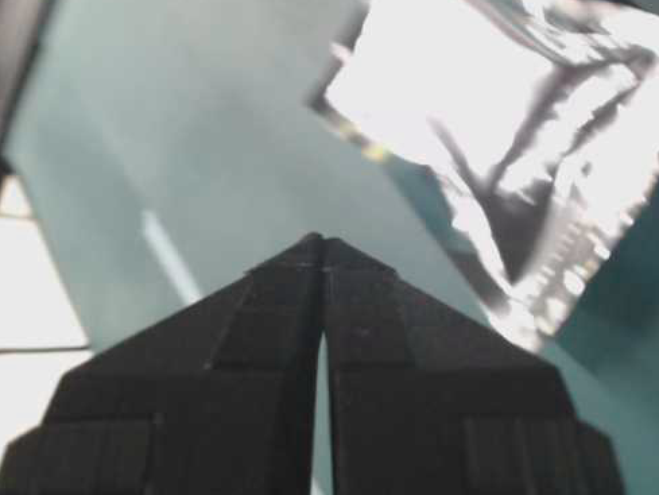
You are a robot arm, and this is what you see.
### How far away does the spot at pixel (499, 406) sit from the point where this was shot? Report lengths in m. Format: JSON
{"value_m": 0.081}

### Which is the closer of the two, the spot at pixel (530, 263) or the spot at pixel (143, 394)? Format: JSON
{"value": "spot at pixel (143, 394)"}

### I want the depth gap: how far behind the spot at pixel (171, 208) is the spot at pixel (58, 242)? Report lengths in m. Format: JSON
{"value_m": 0.115}

### At what distance from the camera does the spot at pixel (240, 72) appear? Report lengths in m. Format: JSON
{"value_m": 0.467}

### Quick one: depth of the spot at pixel (379, 91)? Report lengths in m. Format: JSON
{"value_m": 0.379}

### I'd like to know the distance between the spot at pixel (379, 91) and the spot at pixel (171, 208). Report lengths in m. Format: JSON
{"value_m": 0.178}

